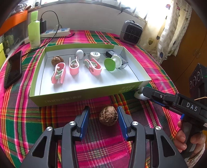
camera depth of the white gadget @ <138, 93>: 0.16 m.
width (the walnut @ <108, 117>): 0.03 m.
point-to-point distance the walnut @ <108, 117>–the white gadget @ <138, 93>: 0.09 m.
the green box @ <80, 96> distance to camera: 0.12 m.
